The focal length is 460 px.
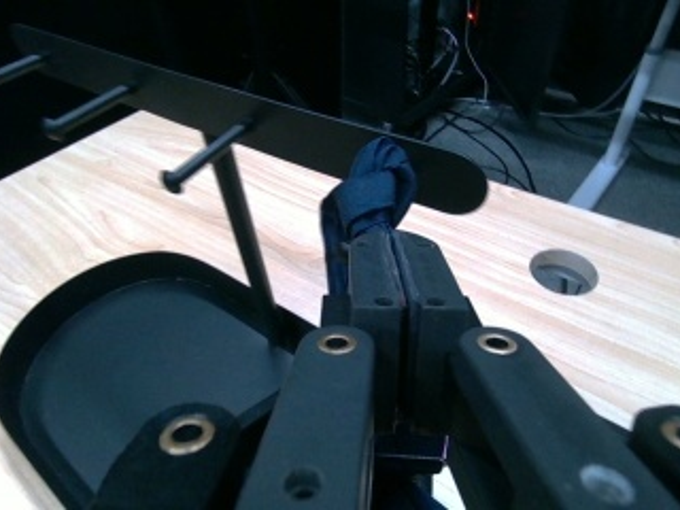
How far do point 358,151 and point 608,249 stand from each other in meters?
0.297

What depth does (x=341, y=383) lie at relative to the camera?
64 mm

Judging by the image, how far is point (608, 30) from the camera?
1510 mm

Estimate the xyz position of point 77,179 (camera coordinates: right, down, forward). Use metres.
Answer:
(-0.283, -0.081, 0.503)

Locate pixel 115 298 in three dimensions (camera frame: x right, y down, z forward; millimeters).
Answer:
(-174, 34, 363)

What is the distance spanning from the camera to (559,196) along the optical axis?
1.405 metres

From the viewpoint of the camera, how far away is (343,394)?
6.2 cm

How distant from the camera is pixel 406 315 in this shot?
0.083 metres

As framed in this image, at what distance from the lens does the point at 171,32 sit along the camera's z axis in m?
1.358

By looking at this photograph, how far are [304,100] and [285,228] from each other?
4.326 feet

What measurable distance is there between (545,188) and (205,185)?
4.143 ft

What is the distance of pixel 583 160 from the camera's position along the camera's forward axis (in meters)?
1.538

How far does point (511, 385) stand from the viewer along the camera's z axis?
0.062 meters

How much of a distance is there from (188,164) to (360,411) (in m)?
0.123

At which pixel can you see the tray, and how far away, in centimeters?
(39, 362), 32.7 centimeters

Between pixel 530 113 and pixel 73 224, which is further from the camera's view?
pixel 530 113

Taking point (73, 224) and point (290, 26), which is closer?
point (73, 224)

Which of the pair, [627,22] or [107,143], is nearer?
[107,143]
